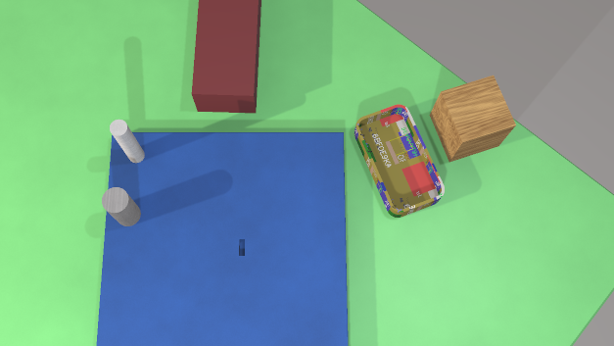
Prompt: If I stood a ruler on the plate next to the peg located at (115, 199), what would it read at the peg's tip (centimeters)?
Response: 3.9 centimeters

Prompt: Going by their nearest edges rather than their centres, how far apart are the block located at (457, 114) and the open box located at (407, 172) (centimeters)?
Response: 1.8 centimeters

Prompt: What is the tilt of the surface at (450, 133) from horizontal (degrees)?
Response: 90°

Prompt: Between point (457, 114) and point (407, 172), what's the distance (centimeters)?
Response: 6.1 centimeters

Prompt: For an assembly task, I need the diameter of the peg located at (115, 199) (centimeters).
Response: 1.9 centimeters

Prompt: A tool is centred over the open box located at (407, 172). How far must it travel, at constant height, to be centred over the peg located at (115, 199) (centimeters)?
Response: 21.5 centimeters

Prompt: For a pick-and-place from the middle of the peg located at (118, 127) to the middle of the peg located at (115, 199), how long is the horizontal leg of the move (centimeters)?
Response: 4.8 centimeters

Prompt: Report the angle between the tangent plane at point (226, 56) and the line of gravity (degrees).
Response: 90°

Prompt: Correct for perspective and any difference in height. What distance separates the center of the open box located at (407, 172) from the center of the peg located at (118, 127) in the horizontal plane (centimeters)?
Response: 20.7 centimeters

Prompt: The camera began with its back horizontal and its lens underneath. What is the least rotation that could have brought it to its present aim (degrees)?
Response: 19°

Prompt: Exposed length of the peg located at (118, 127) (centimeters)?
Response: 5.6 centimeters

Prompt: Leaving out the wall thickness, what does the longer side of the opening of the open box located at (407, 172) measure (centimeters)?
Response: 8.0 centimeters

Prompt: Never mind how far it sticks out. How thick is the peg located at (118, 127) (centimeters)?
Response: 1.3 centimeters

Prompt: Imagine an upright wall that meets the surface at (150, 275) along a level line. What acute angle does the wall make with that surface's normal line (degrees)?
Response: 0°

